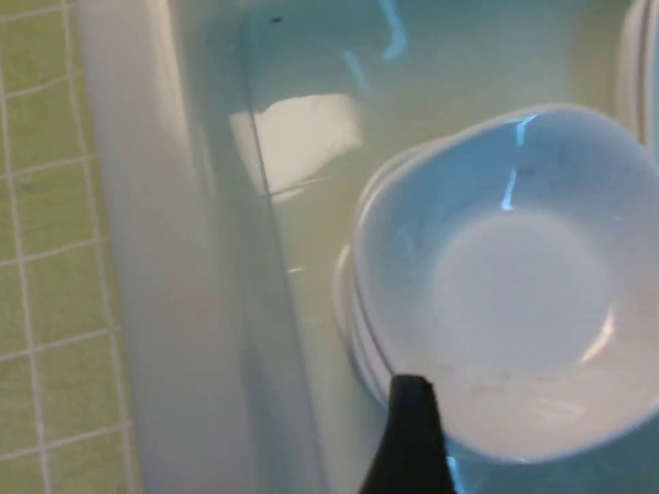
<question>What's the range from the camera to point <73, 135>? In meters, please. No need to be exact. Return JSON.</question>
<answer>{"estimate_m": 0.34}</answer>
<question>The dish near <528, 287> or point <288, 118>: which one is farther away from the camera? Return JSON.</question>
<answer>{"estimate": "point <288, 118>"}</answer>
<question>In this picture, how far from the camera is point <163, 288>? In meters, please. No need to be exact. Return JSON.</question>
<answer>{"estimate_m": 0.18}</answer>
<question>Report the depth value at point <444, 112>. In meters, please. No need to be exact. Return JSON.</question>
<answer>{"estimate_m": 0.33}</answer>
